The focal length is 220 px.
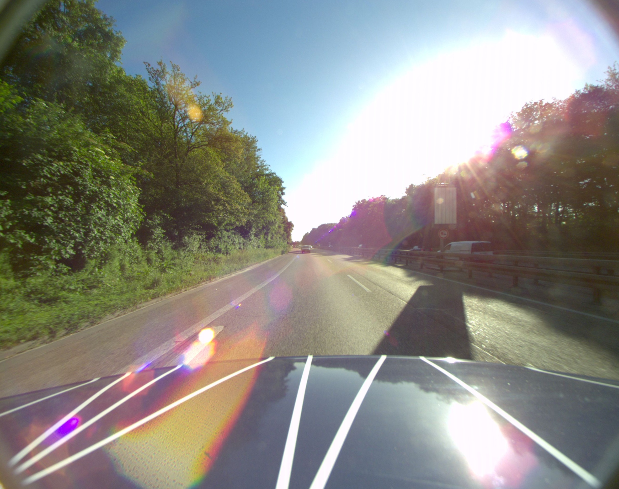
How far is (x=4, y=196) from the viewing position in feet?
21.0

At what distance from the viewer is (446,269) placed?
33.0 ft

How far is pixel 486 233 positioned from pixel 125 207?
3473 cm

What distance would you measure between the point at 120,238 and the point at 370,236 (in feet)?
207

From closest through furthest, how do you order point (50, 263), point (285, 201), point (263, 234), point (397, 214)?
1. point (50, 263)
2. point (285, 201)
3. point (263, 234)
4. point (397, 214)

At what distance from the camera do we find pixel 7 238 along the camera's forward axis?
614 centimetres

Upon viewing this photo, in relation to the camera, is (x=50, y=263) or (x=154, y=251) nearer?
(x=50, y=263)

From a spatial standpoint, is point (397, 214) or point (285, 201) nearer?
point (285, 201)

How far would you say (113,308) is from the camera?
565 centimetres

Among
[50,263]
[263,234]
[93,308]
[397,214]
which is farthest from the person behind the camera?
[397,214]

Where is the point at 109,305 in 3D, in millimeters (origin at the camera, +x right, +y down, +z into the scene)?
(-5408, 1569, 5843)

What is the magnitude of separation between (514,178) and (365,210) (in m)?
55.3

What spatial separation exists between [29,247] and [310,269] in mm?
12013

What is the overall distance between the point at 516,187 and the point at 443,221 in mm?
18710

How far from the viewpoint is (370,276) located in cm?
1098

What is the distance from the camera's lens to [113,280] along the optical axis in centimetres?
805

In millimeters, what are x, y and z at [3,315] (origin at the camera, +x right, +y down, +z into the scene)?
(-6905, 1537, 4894)

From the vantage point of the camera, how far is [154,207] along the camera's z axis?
1417cm

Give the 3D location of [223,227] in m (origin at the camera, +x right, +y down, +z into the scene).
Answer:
(-8.73, -1.98, 21.76)

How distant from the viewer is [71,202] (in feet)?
24.2

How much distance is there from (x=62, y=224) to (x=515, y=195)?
3436 cm

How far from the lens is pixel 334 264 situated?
18.3 metres

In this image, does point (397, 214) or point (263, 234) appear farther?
point (397, 214)
